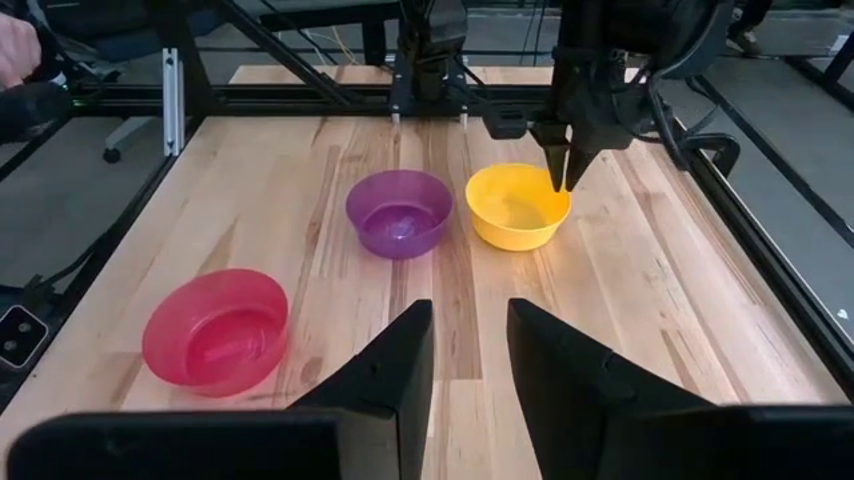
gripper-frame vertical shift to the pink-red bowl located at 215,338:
down by 17.1 centimetres
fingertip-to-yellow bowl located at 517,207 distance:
43.5 centimetres
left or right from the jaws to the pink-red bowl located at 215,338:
left
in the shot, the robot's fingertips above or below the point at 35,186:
below
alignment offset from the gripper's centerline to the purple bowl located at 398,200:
left by 5.9 centimetres and down by 8.4 centimetres
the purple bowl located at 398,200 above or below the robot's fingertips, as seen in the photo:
above
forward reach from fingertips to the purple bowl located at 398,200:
42.8 centimetres
